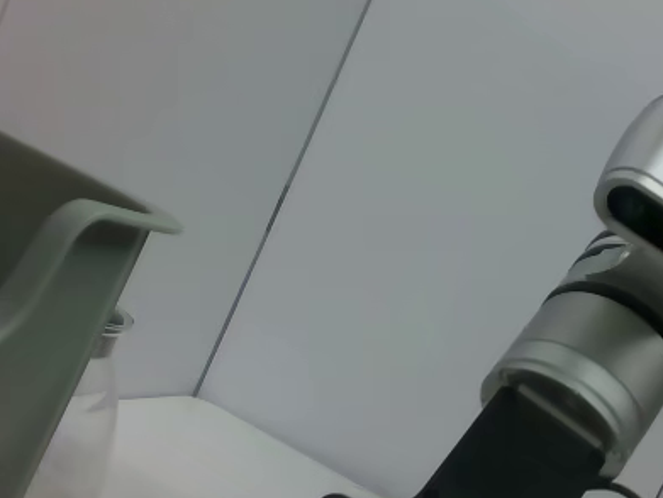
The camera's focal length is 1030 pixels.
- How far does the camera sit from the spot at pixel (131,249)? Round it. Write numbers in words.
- Twenty-eight centimetres.
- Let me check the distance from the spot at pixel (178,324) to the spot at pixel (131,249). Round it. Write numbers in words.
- Fifty-seven centimetres.
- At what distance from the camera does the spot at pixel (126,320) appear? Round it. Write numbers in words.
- Fifty-three centimetres.
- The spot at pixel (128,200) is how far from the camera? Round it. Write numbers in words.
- Thirty-two centimetres.
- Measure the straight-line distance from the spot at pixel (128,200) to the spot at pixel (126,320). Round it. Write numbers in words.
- Twenty-two centimetres.
